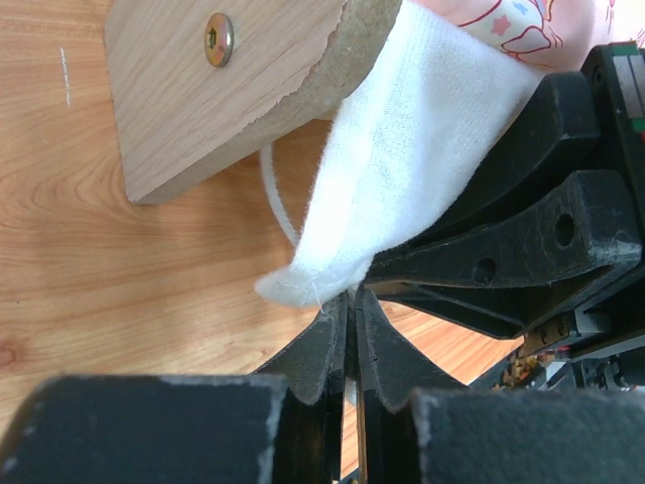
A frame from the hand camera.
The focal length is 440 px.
| closest between the surface at (281, 132) and the surface at (104, 352) | The surface at (281, 132). |
| distance from camera to the surface at (138, 310) | 0.180 meters. |
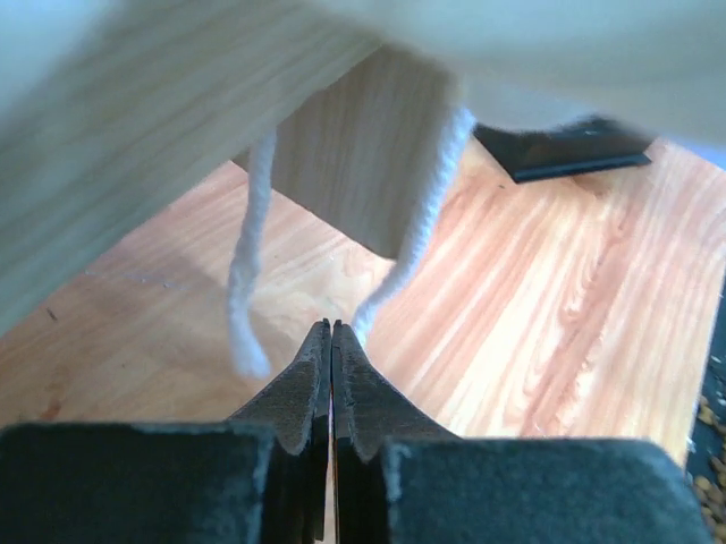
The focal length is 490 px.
| closest between the surface at (250, 295) and the surface at (667, 370) | The surface at (250, 295). |
| distance from camera to the surface at (454, 311) | 0.248 meters. |
